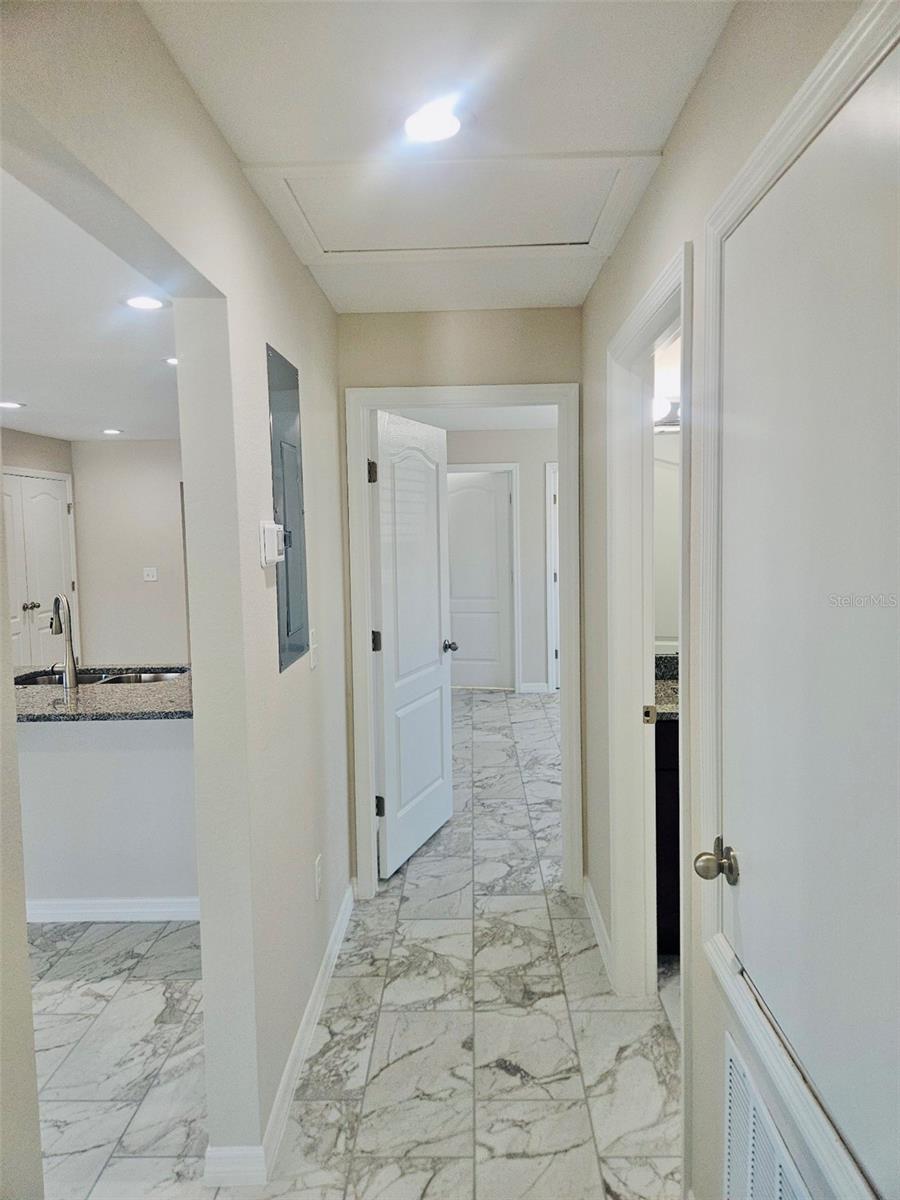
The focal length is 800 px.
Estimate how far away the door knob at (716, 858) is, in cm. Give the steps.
Opposite edges: (718, 836), (735, 886)
Actual size ≈ 9.4 cm
Size in pixels = √((735 - 718)² + (886 - 836)²) = 53 px
Depth = focal length × actual size / size in pixels = 800 × 9.4 / 53 = 141.9 cm
